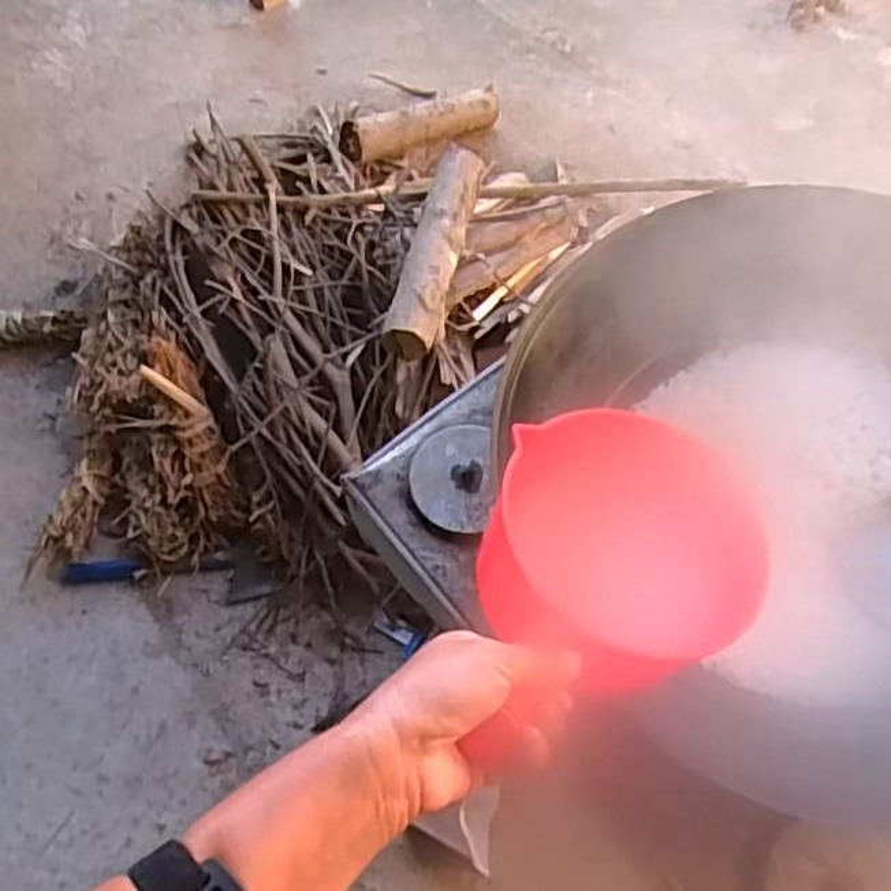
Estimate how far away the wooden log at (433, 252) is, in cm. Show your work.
Edges: (470, 150), (403, 357)
Real size ~ 32.9 cm
Size in pixels = sqrt((470 - 403)**2 + (357 - 150)**2) = 218 px
Focal length ~ 850 px
Distance = focal length * real size / size in pixels = 850 * 32.9 / 218 = 128.3 cm
